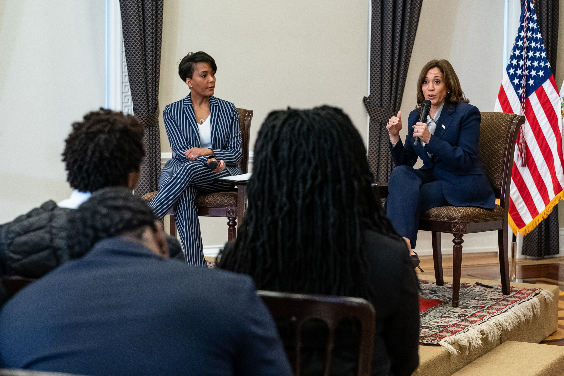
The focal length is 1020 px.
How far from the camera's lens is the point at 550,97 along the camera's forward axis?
8.16m

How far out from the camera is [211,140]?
618 cm

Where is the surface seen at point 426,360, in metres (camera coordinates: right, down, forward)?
(0.54, 0.64, 3.78)

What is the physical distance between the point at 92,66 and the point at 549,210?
3766mm

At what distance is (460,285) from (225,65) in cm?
267

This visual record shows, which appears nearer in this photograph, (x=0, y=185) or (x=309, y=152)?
(x=309, y=152)

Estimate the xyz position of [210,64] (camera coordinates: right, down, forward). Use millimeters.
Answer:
(-441, -761, 6254)

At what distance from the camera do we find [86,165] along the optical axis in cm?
265

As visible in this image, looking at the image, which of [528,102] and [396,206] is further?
[528,102]

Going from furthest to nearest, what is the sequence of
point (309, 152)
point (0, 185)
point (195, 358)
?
point (0, 185)
point (309, 152)
point (195, 358)

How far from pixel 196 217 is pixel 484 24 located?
16.2ft

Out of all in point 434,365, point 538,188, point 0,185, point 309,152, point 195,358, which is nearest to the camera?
point 195,358

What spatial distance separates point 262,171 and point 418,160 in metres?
7.42

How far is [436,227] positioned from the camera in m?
5.41

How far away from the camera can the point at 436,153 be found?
5398 millimetres

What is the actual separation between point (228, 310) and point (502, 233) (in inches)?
183

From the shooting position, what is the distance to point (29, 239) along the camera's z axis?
7.31 feet

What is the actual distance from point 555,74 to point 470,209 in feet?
16.0

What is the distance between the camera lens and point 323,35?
8422mm

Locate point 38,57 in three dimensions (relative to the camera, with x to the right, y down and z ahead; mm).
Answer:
(-1654, -891, 6906)

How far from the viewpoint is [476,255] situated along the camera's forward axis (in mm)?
9602

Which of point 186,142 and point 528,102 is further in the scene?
point 528,102

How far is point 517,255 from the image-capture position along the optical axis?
32.0 ft
